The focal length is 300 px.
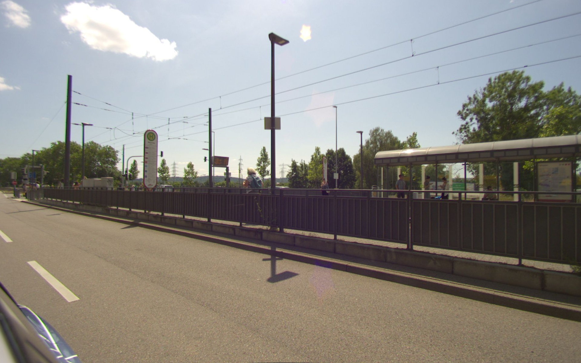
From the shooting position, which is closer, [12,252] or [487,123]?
[12,252]

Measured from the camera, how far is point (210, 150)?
2968cm

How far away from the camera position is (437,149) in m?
15.1

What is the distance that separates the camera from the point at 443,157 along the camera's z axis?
1457 centimetres

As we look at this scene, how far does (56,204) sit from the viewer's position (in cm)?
2020

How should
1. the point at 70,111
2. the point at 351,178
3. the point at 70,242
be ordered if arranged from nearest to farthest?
the point at 70,242 < the point at 70,111 < the point at 351,178

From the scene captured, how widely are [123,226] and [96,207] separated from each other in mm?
5104

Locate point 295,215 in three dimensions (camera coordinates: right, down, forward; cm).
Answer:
(20, 72, 647)

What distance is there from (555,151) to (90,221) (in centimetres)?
1901

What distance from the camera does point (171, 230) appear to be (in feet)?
30.2

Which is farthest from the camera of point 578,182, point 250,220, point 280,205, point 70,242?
point 578,182

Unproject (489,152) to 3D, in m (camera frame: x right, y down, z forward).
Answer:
(8.98, -1.22, 13.34)

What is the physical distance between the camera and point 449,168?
15.9 m

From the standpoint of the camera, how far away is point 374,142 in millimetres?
67472

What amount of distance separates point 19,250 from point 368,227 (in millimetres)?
8119

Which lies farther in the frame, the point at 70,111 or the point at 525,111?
the point at 525,111

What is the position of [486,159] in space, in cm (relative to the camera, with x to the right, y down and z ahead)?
(890, -92, 1343)

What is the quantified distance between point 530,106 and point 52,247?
158 feet

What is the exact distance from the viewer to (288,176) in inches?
3105

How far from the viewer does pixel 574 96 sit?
3699 centimetres

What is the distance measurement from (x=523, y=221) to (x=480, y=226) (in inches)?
18.6

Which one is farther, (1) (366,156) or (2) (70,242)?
(1) (366,156)

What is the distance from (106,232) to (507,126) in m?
45.5
